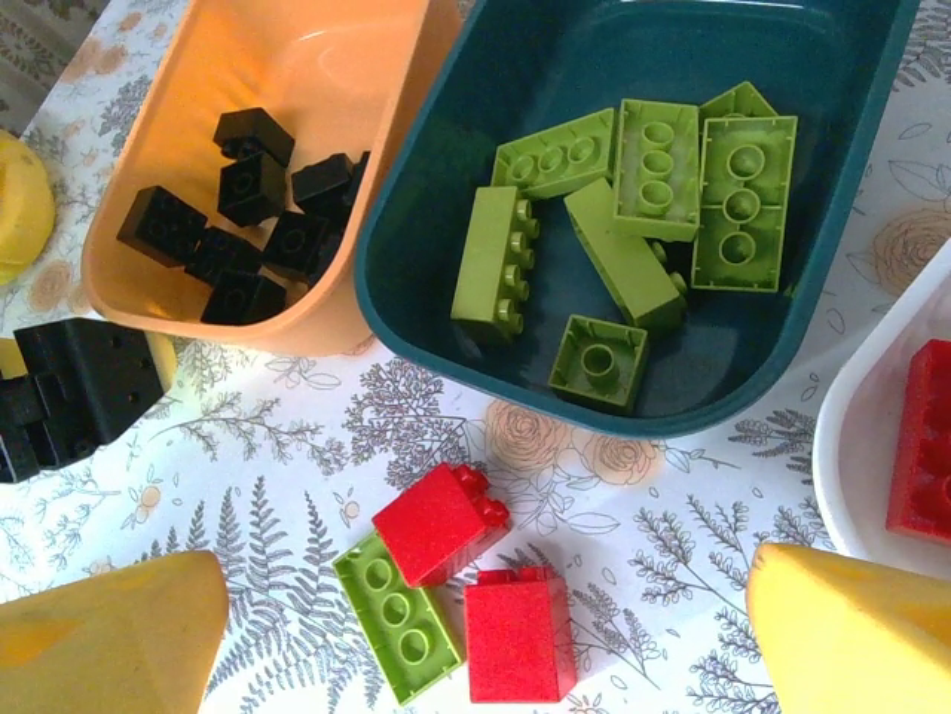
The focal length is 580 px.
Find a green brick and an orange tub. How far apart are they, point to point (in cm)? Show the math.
Green brick: pixel (410, 640), depth: about 23.3 cm
Orange tub: pixel (342, 73), depth: about 36.1 cm
Difference in the image plane: about 29.7 cm
Depth difference = 36.1 - 23.3 = 12.8 cm
Distance = sqrt(difference in the image plane^2 + depth difference^2) = sqrt(29.7^2 + 12.8^2) = 32.3 cm
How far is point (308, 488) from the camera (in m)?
0.281
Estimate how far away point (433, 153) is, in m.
0.251
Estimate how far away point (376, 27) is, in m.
0.359
